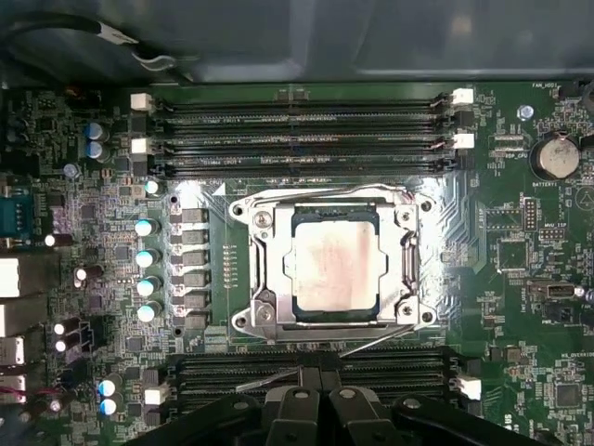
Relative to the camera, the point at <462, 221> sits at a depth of 18.8 cm.
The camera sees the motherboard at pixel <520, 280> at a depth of 19.0 cm.
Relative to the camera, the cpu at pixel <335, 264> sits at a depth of 17.9 cm.
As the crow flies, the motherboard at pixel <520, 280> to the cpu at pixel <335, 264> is 9.9 cm.
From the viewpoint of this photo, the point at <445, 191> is 18.8 cm away.
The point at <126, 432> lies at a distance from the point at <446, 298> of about 17.9 cm.
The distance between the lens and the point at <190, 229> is 18.2 cm.
